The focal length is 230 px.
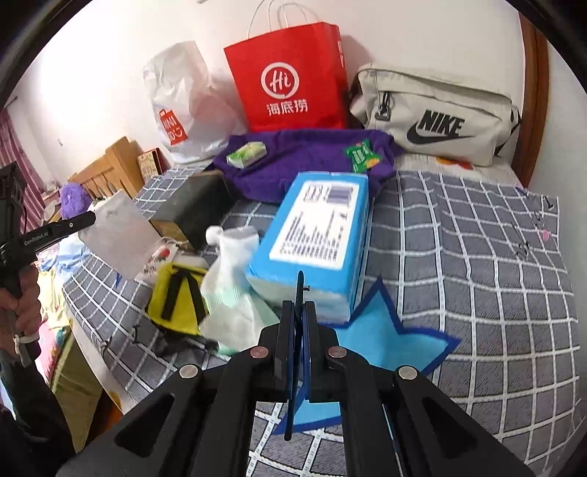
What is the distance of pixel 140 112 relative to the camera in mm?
627

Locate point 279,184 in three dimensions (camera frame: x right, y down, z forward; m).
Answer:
(-0.026, -0.091, 0.308)

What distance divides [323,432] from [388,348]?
9.0 centimetres

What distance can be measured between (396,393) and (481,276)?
0.214 meters

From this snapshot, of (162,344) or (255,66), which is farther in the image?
(255,66)

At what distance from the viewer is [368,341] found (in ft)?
0.596

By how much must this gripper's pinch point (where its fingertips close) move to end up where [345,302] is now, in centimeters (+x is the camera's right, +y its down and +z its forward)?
(3.6, 0.5, 4.4)

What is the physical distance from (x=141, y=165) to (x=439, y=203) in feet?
3.688

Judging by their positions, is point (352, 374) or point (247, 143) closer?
point (352, 374)

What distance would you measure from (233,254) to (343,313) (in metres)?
0.115

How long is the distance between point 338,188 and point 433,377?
209mm

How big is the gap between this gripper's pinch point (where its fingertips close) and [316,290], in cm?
4.4

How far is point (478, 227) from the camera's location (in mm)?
235

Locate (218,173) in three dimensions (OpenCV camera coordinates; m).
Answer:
(-0.125, -0.120, 0.326)

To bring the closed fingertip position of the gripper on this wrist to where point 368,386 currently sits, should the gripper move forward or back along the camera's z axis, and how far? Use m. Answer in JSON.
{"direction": "back", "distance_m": 0.070}

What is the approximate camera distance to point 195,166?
512mm

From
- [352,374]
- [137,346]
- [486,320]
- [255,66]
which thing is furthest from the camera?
[255,66]

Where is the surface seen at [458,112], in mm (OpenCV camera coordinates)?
(294, -254, 279)

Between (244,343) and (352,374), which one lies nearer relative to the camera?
(352,374)

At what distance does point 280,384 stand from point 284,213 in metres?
0.183

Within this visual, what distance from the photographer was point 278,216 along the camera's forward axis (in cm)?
23.0

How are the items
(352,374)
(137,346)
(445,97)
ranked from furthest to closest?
(445,97), (137,346), (352,374)

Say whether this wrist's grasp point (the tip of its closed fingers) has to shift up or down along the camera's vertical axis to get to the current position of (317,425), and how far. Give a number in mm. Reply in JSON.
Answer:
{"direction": "down", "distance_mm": 104}

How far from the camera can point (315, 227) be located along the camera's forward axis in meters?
0.207

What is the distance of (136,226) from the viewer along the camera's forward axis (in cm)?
25.4

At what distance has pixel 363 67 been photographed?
0.323 m

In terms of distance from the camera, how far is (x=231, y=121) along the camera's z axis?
0.477m
